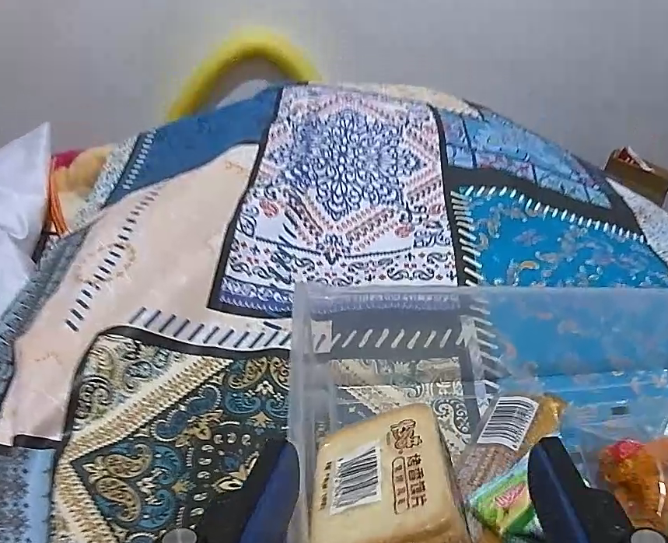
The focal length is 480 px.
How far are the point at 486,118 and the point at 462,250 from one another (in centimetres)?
26.3

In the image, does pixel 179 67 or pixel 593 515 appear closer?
pixel 593 515

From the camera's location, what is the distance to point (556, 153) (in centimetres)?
50.5

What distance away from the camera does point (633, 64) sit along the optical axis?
3.775 ft

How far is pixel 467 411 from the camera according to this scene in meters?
0.250

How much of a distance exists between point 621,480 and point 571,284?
0.170 m

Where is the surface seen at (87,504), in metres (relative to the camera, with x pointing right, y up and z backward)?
(-0.132, -0.112, -0.201)

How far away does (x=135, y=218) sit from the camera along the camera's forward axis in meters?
0.379

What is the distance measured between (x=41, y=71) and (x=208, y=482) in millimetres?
1364

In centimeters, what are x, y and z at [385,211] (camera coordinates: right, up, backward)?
(4.0, 4.8, -38.2)

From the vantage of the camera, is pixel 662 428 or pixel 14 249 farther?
pixel 14 249

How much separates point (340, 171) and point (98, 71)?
109.7cm

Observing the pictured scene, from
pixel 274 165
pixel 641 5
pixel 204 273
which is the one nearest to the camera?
pixel 204 273

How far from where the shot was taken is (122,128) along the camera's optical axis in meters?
1.249

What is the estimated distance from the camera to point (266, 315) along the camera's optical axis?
312 mm

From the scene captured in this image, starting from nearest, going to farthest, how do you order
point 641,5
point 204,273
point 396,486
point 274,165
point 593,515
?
point 593,515 < point 396,486 < point 204,273 < point 274,165 < point 641,5

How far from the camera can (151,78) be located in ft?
3.833

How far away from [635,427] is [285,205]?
0.946ft

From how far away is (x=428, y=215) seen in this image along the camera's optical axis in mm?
380

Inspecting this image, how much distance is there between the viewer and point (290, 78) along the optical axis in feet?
3.902

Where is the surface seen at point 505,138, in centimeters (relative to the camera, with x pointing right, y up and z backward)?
(17.9, 14.7, -48.0)

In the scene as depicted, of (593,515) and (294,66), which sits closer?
(593,515)

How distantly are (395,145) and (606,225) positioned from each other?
22.2 centimetres
